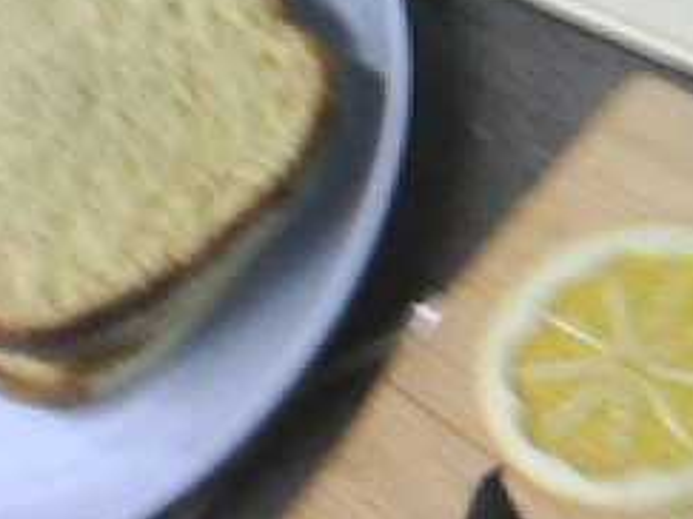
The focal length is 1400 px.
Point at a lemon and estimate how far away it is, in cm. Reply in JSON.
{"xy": [640, 363], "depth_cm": 26.6}
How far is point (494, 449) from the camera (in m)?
0.275
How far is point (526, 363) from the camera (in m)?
0.276
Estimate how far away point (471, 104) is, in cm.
31.9
